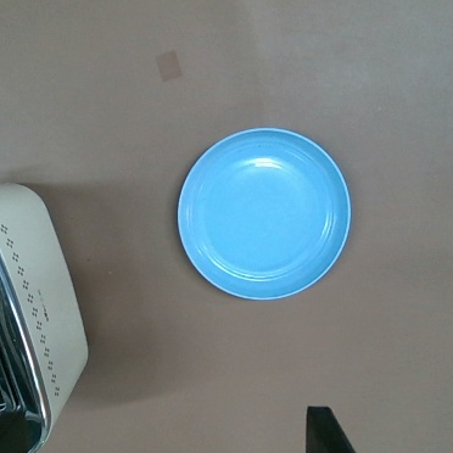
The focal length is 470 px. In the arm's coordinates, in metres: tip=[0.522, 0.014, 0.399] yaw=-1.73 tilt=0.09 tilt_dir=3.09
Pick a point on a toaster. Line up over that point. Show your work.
Toaster: pixel (44, 296)
Where the gripper would land: (187, 234)
Error right in the picture: about -0.138 m
Error up in the picture: about -0.041 m
Picture right, in the arm's axes = (cos(yaw), sin(yaw)) = (cos(-1.73), sin(-1.73)) = (-0.159, -0.987)
Picture up, in the arm's axes = (-sin(yaw), cos(yaw)) = (0.987, -0.159)
Move = error right * picture right + error up * picture up = -0.138 * (-0.159, -0.987) + (-0.041) * (0.987, -0.159) = (-0.019, 0.143) m
New position = tip + move = (0.522, 0.014) + (-0.019, 0.143) = (0.503, 0.157) m
Distance to move = sqrt((-0.019)^2 + 0.143^2) = 0.144 m
Already lined up (within 0.02 m)? 0.144 >= 0.02, so no
